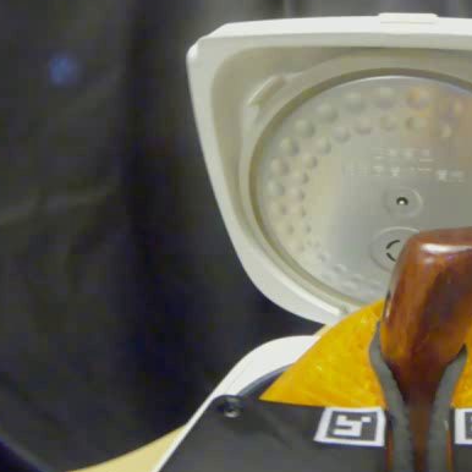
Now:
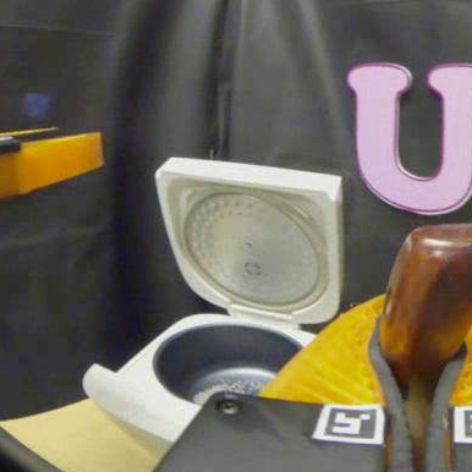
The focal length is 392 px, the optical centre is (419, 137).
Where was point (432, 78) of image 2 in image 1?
out of view
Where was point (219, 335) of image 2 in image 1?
hidden
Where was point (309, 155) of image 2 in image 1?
hidden
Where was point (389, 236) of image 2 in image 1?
out of view
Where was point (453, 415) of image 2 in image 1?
on the gripper
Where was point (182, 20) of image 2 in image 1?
out of view
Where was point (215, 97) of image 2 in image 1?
out of view
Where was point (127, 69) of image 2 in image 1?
out of view
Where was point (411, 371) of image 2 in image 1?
on the gripper
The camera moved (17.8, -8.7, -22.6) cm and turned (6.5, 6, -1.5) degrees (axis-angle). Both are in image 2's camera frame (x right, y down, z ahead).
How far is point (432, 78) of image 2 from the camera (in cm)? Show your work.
Match in image 1: out of view, so can't triangulate
Depth by eye ~ 64.0 cm
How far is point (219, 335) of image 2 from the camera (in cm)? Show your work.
Match in image 1: hidden, so can't triangulate
Depth by eye ~ 38.9 cm
